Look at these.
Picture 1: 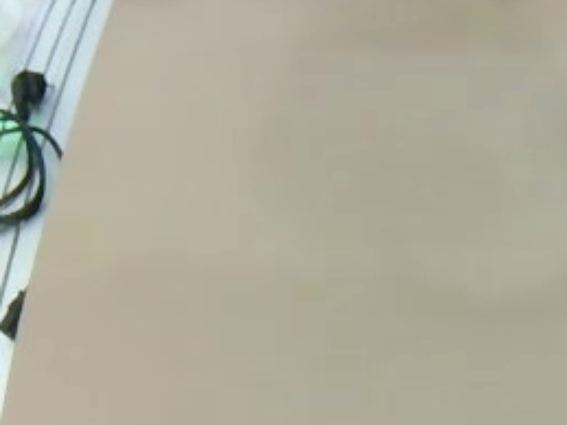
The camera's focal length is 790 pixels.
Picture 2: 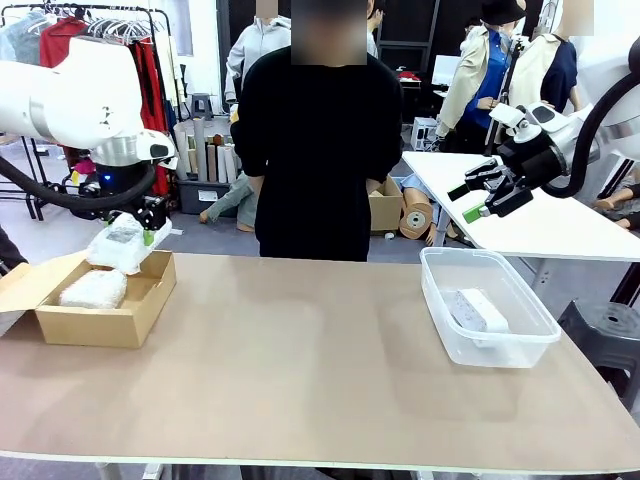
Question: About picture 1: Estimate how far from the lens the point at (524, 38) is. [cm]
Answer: 63.6

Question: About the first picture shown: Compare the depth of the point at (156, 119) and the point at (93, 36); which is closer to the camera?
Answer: point at (156, 119)

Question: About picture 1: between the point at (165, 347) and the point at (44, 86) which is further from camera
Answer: point at (44, 86)

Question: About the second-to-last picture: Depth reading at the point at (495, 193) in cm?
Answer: 55.2

